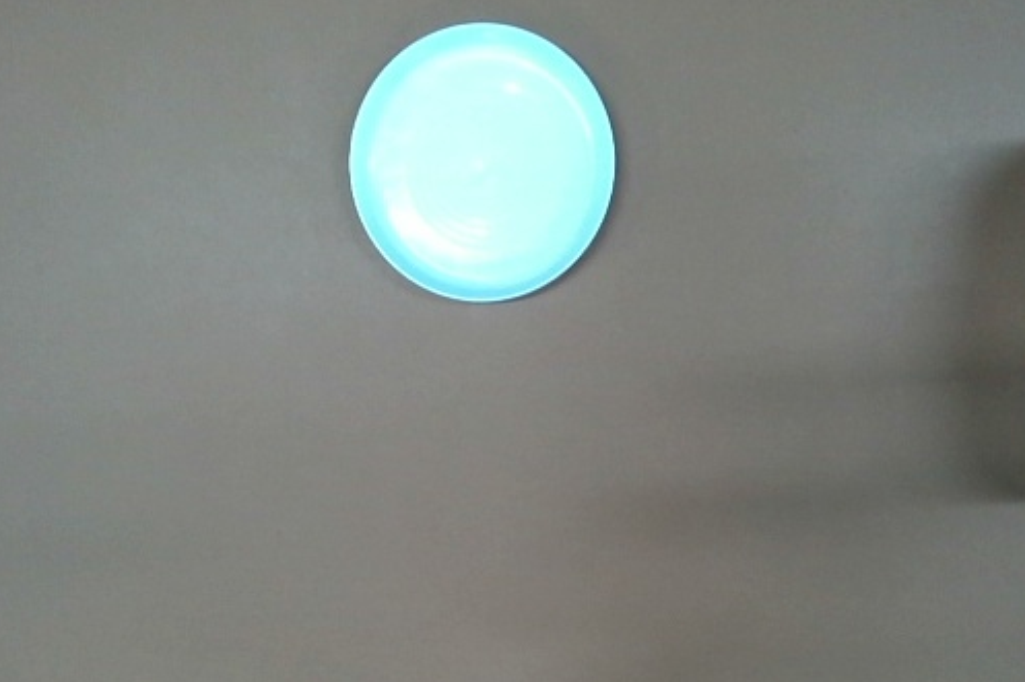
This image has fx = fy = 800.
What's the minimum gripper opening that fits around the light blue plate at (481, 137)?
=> Approximately 18.5 cm
